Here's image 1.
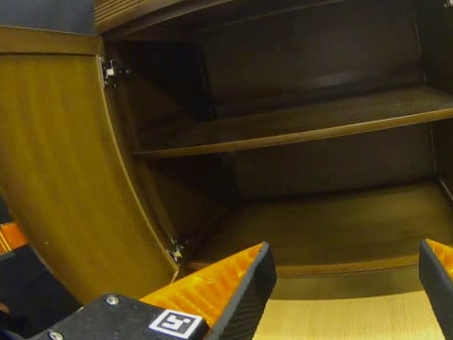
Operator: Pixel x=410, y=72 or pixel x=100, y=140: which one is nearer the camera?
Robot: pixel x=100, y=140
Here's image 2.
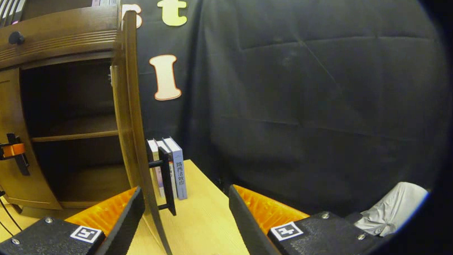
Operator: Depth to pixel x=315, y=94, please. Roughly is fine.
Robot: about 726 millimeters
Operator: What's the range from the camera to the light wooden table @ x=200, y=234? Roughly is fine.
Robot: about 471 millimeters
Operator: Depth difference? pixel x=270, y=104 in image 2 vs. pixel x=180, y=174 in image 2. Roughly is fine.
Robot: about 282 millimeters
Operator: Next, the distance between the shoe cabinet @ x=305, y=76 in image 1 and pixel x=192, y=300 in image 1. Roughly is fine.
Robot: about 679 millimeters
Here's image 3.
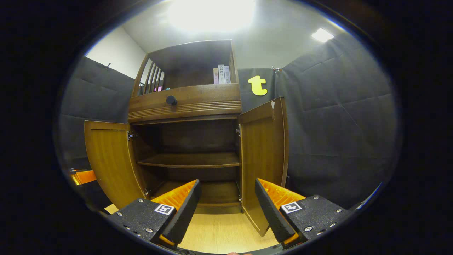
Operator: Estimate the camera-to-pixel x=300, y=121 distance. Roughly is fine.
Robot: about 889 millimeters
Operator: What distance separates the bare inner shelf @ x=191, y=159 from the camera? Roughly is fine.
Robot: about 535 millimeters
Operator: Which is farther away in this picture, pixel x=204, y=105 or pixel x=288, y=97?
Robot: pixel x=288, y=97
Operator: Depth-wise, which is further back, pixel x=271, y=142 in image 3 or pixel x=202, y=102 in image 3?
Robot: pixel x=202, y=102 in image 3
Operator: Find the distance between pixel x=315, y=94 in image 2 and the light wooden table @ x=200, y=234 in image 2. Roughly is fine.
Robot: about 759 millimeters
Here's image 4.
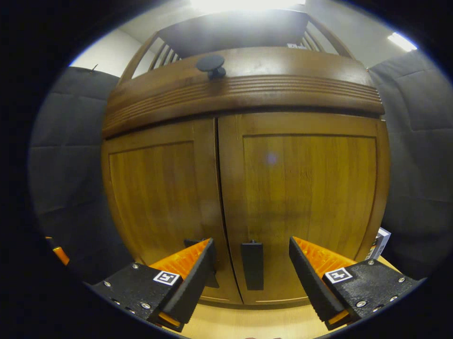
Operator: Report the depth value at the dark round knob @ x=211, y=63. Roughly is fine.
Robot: about 152 millimeters
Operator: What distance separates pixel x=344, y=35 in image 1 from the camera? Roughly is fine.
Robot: about 600 millimeters
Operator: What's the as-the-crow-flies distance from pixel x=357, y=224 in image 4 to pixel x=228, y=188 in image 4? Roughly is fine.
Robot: about 226 millimeters
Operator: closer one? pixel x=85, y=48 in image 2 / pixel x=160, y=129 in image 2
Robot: pixel x=85, y=48 in image 2
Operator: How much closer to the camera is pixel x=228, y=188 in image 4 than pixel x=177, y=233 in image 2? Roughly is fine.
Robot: 269 millimeters
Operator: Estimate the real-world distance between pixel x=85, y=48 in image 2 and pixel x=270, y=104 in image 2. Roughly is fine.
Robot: about 836 millimeters
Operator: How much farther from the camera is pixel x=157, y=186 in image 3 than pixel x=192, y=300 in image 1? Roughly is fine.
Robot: 467 millimeters
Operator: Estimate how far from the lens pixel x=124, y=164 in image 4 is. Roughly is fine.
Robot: about 238 millimeters
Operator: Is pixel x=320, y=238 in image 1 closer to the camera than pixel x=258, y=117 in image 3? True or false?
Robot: false
